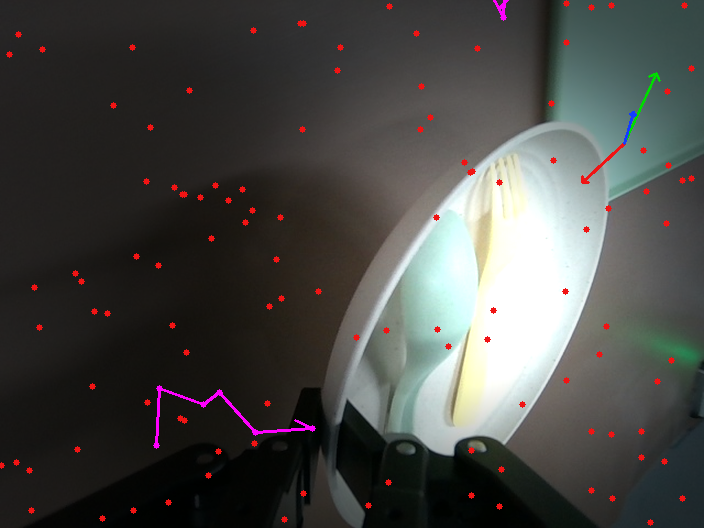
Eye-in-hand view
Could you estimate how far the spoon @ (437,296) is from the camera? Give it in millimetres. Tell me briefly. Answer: Looks like 167 mm.
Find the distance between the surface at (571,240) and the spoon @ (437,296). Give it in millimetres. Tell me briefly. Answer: Best guess: 102 mm.
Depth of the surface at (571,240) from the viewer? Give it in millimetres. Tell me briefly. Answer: Its depth is about 223 mm.
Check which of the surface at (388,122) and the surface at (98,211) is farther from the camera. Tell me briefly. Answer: The surface at (388,122), I'd say.
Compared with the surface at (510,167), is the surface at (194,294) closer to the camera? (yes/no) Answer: no
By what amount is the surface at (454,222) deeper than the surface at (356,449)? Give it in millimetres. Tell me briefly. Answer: The gap is 42 mm.
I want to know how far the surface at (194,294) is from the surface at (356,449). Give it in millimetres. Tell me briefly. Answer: They're about 135 mm apart.
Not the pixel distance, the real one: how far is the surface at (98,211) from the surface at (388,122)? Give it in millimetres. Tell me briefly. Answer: 164 mm
